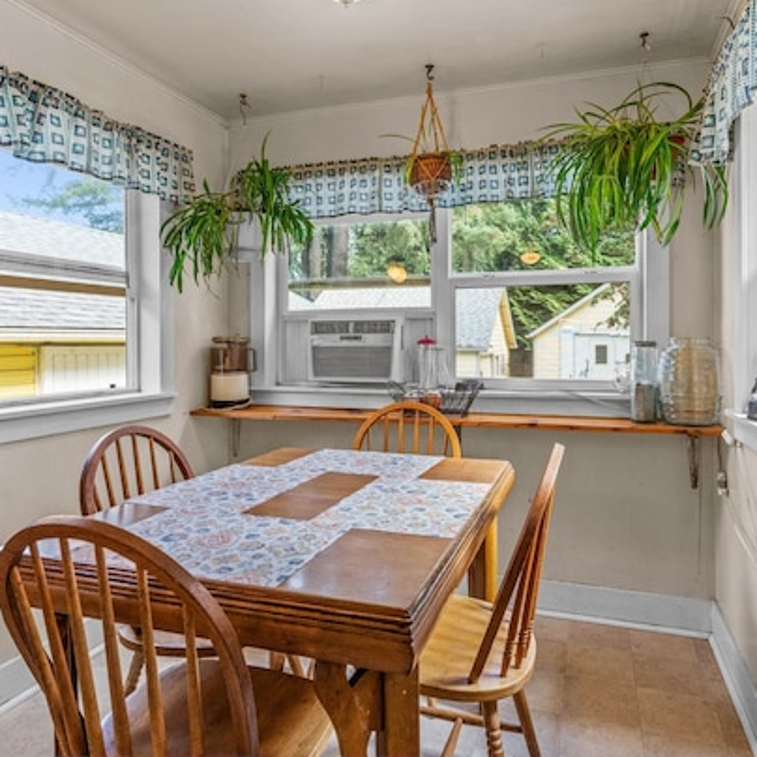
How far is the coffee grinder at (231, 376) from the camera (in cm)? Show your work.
Endpoints: (231, 336), (231, 406)
Actual span ≈ 35.7 cm
Span in the image = 406 - 336 = 70 px
Focal length ≈ 590 px
Depth = focal length · actual span / span in the image = 590 · 35.7 / 70 = 300.9 cm
